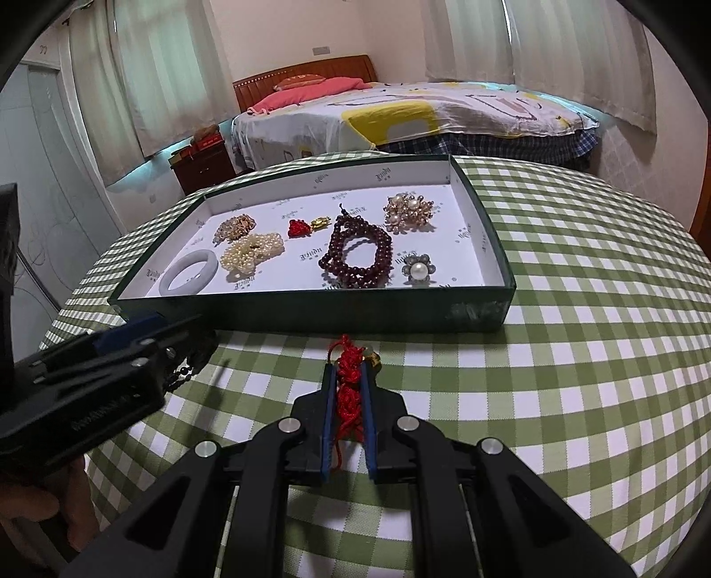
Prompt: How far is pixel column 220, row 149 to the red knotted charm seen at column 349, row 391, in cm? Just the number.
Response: 219.9

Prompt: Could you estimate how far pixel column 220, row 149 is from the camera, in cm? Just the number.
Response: 166.8

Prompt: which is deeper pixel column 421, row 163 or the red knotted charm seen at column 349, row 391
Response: pixel column 421, row 163

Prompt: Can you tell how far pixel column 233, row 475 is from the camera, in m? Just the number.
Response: 0.061

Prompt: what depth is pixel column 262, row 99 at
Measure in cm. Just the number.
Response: 178.8

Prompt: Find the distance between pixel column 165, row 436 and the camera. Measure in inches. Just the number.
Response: 5.0

